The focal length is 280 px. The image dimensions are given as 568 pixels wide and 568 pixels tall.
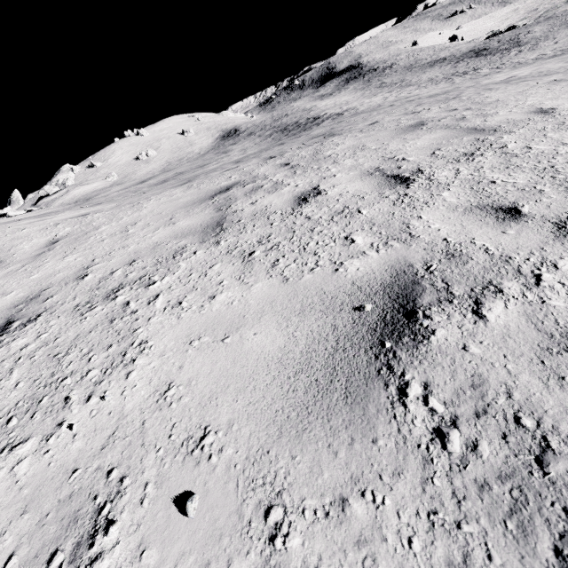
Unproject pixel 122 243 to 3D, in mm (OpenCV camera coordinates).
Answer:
(-2084, -520, 3654)

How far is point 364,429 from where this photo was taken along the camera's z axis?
105 centimetres

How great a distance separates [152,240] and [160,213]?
1263mm

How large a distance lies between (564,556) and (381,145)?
538 centimetres

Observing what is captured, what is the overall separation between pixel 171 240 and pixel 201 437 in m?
2.63

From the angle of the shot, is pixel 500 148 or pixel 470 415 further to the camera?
pixel 500 148

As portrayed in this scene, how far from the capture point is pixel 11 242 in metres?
4.75

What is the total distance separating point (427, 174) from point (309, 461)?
3227mm

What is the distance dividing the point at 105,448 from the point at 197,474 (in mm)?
493

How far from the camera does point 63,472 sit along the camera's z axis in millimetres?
1190

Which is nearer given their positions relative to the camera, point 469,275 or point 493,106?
point 469,275

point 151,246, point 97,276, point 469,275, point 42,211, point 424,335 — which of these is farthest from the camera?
point 42,211

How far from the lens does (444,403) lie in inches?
41.9

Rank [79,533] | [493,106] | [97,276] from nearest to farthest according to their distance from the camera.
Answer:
[79,533]
[97,276]
[493,106]

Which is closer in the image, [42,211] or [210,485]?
[210,485]

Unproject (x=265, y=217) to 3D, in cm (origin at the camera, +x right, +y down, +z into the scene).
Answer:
(-21, -75, 322)

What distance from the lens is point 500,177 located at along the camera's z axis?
2652mm

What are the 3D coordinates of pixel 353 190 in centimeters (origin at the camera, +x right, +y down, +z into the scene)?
(81, -109, 330)

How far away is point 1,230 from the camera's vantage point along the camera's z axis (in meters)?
5.30

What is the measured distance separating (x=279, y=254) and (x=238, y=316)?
0.78 metres

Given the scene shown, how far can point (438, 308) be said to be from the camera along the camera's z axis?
4.81 ft

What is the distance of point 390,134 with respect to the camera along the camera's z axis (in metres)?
5.62

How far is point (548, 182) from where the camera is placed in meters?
2.34
